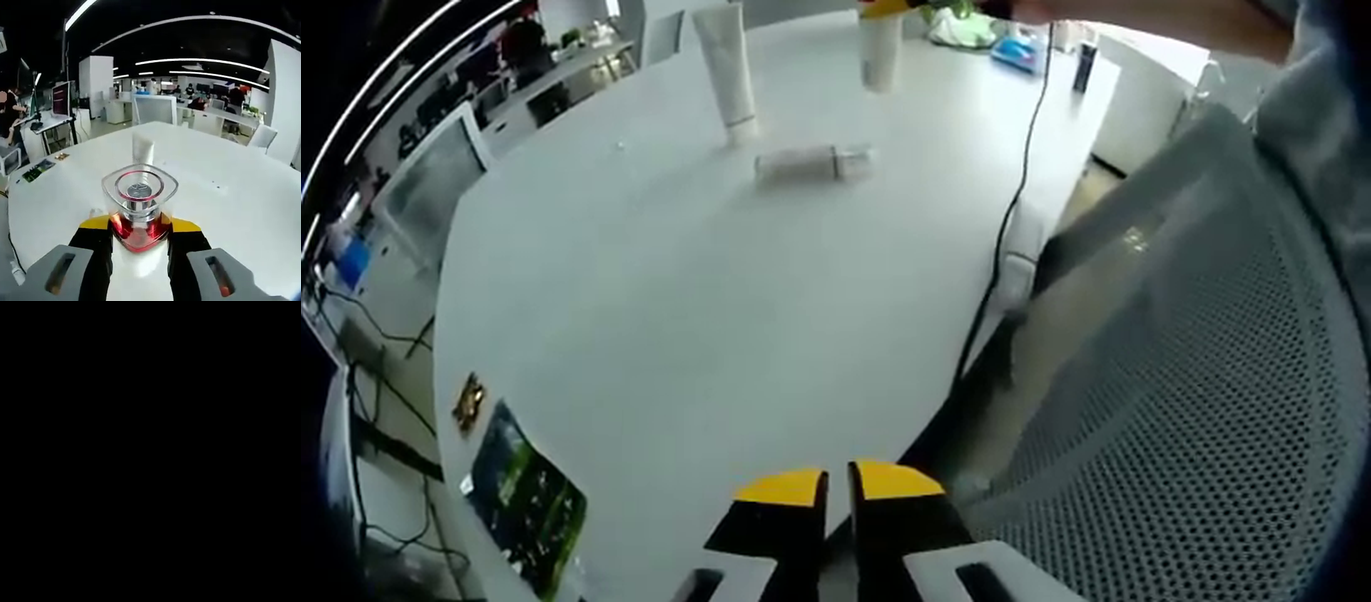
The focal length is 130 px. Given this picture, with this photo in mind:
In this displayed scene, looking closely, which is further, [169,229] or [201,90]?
[201,90]

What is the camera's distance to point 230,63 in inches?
134.83

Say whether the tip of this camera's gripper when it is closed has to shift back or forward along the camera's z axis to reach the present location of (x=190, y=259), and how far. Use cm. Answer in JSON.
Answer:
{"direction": "back", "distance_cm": 7.8}

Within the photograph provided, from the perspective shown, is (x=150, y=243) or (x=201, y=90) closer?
(x=150, y=243)

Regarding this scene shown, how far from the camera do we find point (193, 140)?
2.542 feet

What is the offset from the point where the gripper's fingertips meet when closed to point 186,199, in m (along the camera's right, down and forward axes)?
(0.102, 0.074, 0.220)

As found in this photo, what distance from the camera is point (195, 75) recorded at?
16.343 ft

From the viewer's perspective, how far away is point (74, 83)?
13.846 feet

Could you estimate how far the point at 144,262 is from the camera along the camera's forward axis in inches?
7.18

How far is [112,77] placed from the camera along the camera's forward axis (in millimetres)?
4456

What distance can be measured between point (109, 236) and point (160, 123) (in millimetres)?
1100

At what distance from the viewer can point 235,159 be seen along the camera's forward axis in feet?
1.91

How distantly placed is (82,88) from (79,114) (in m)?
3.40

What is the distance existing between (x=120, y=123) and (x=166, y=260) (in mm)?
4027

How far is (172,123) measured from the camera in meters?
1.25

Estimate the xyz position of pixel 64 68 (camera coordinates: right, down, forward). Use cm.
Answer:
(-42.0, -42.9, 46.9)

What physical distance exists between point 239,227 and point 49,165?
725 mm

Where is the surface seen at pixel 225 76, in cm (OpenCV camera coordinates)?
(328.8, -319.3, 436.3)

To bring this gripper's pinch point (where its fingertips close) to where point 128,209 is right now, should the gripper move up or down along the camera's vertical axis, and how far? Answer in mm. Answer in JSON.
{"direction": "up", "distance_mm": 28}

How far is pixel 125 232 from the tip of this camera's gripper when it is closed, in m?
0.05

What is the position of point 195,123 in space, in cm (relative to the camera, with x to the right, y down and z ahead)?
(81.0, -48.6, 223.5)

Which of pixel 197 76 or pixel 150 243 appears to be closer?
pixel 150 243

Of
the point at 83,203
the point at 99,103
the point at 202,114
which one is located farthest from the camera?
the point at 99,103

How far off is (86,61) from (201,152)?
5.21 meters

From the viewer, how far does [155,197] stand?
0.229ft

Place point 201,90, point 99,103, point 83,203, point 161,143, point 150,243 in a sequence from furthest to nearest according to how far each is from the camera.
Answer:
point 201,90
point 99,103
point 161,143
point 83,203
point 150,243

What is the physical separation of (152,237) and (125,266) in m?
0.19
